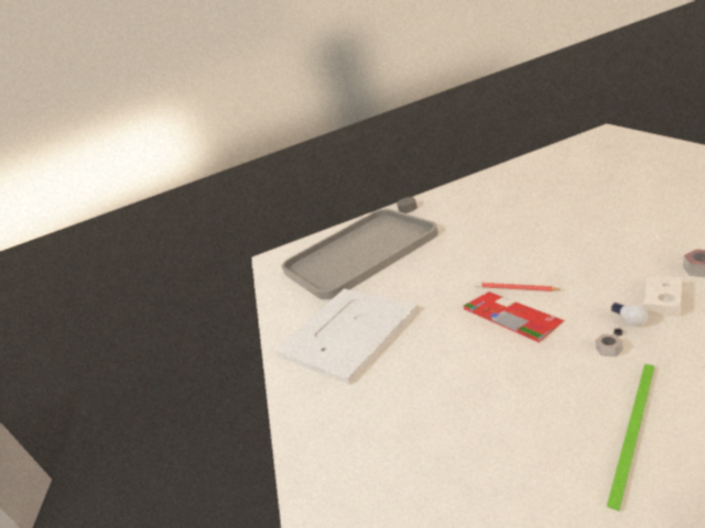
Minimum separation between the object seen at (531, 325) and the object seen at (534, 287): 7 mm
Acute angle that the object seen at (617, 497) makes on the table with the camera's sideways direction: 54 degrees
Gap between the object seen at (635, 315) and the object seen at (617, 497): 65 mm
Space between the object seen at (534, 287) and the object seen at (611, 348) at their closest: 121 mm
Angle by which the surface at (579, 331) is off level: 0 degrees
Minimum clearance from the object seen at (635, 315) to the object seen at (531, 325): 57 mm
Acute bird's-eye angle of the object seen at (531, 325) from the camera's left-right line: 55 degrees
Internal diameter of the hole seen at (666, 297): 19 mm
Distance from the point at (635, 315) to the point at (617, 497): 247 mm
